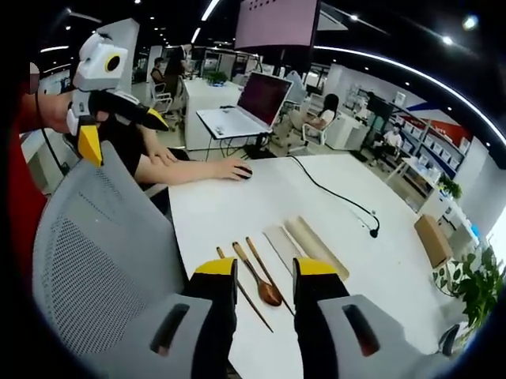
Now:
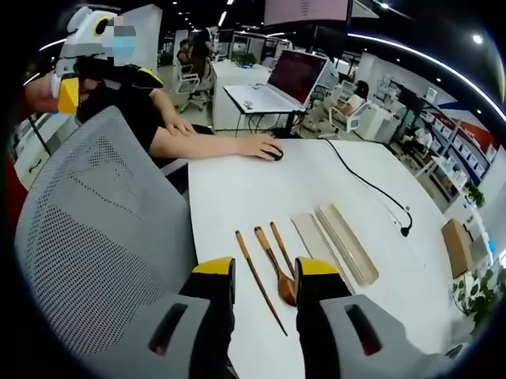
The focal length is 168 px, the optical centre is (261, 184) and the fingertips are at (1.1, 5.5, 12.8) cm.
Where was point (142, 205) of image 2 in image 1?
[136, 228]
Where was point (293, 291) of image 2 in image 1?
[273, 294]
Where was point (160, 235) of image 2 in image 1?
[152, 254]
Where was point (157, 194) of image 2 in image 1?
[146, 217]
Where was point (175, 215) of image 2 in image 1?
[162, 235]
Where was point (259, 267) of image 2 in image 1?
[240, 276]
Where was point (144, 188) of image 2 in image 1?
[135, 212]
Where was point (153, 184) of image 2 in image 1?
[143, 208]
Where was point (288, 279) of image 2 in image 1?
[267, 284]
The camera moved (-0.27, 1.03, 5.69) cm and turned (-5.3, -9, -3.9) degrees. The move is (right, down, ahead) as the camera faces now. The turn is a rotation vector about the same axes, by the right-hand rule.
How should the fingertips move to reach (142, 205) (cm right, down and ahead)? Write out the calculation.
Match in image 1: (136, 228)
Lens distortion: too large to triangulate
Depth ≈ 21.9 cm
Right of the camera ≈ -19.2 cm
Down from the camera ≈ 3.5 cm
From the fingertips = (right, down, depth) − fingertips = (-19.2, 3.5, 21.9) − (1.1, 5.5, 12.8) = (-20.3, -2.0, 9.1) cm
Between the fingers? no
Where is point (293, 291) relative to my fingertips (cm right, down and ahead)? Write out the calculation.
Match in image 1: (273, 294)
Lens distortion: too large to triangulate
Depth ≈ 25.4 cm
Right of the camera ≈ 5.8 cm
Down from the camera ≈ 19.5 cm
From the fingertips = (right, down, depth) − fingertips = (5.8, 19.5, 25.4) − (1.1, 5.5, 12.8) = (4.7, 14.0, 12.6) cm
Between the fingers? no
